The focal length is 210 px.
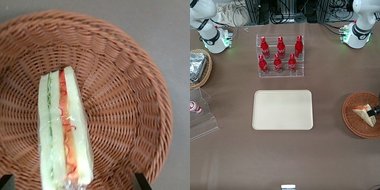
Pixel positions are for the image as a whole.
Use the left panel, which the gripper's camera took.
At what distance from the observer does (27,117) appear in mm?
308

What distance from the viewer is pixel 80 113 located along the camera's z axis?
240mm

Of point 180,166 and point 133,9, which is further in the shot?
point 180,166

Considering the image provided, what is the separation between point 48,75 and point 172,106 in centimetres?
19.1

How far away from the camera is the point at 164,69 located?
305 millimetres

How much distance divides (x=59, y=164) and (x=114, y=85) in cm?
13.6

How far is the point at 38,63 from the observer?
0.291 metres

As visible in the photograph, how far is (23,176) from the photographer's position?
0.325m

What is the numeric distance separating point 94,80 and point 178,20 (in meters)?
0.148

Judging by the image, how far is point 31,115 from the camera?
0.306 metres

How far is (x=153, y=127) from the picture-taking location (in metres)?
0.280

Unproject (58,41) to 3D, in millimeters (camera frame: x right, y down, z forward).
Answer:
(-49, -72, 282)

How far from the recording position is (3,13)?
11.52 inches

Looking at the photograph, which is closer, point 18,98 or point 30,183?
point 18,98

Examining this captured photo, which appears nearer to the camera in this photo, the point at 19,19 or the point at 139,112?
the point at 19,19

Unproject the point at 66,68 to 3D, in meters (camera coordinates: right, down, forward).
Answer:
(-0.037, -0.034, 0.270)

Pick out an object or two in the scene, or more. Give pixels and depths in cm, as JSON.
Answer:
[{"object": "round reddish-brown wicker basket", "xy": [1, 72], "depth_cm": 29.6}, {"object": "triangular white-bread sandwich", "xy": [64, 133], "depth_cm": 22.6}]

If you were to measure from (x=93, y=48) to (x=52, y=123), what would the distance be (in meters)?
0.116
